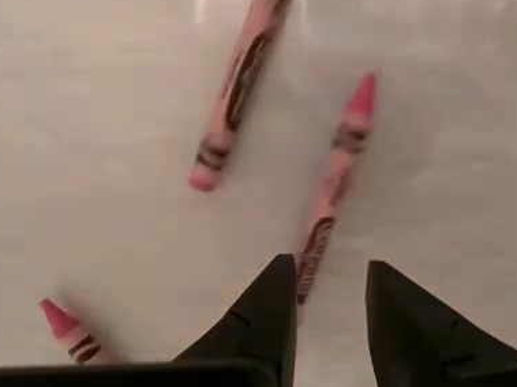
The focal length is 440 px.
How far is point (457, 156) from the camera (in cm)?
11.6
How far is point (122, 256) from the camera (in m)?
0.141
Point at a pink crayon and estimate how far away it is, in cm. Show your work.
Position in the image: (355, 130)
Edges: (298, 275), (374, 75)
Size in pixels = sqrt((374 - 298)^2 + (275 - 75)^2) = 214 px
Real size: about 5.9 cm
Distance from the camera = focal length * real size / size in pixels = 440 * 5.9 / 214 = 12.1 cm
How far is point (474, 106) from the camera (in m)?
0.113
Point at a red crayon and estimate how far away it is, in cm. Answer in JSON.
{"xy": [78, 341], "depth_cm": 14.4}
